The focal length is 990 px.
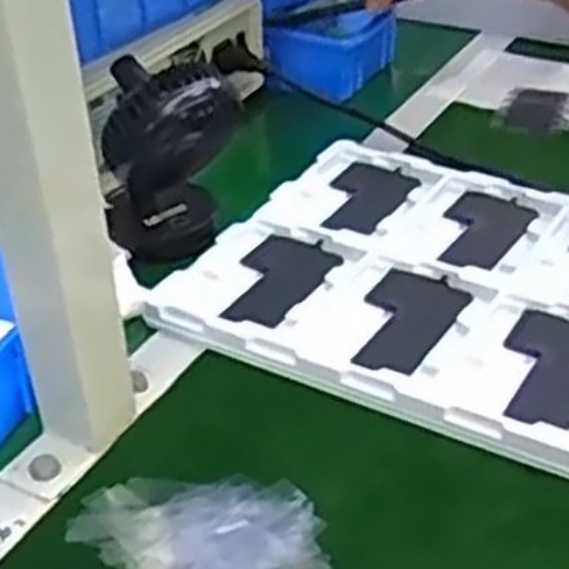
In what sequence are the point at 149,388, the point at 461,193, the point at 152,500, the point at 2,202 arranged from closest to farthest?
the point at 2,202
the point at 152,500
the point at 149,388
the point at 461,193

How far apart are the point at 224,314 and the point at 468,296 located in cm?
16.7

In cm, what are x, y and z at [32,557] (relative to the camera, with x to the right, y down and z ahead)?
(-12.9, 14.0, 50.6)

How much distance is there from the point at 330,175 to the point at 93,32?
21.4 cm

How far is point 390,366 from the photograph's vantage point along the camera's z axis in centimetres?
59.7

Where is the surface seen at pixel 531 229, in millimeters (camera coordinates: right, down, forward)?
(187, -41, 744)

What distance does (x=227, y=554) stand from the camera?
508 millimetres

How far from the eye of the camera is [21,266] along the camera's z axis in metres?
0.51

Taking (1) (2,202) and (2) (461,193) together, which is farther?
(2) (461,193)

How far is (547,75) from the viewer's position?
3.281 ft

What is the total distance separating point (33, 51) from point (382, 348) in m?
0.28

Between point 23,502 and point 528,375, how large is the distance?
11.99 inches

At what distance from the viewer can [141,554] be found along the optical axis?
51.1cm

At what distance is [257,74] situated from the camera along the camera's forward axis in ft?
3.08

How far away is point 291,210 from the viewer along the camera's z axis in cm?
77.1

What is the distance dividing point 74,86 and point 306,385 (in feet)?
0.79

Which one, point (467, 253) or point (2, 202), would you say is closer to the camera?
point (2, 202)

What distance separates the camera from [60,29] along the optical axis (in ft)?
1.51

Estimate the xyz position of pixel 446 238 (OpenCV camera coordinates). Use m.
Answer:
(0.120, -0.034, 0.730)

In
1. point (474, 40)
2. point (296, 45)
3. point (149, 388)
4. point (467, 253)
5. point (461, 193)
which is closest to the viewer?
point (149, 388)

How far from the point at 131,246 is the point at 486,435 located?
31.2 centimetres

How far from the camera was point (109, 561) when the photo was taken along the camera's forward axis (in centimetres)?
50.8

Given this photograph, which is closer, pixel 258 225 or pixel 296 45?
pixel 258 225
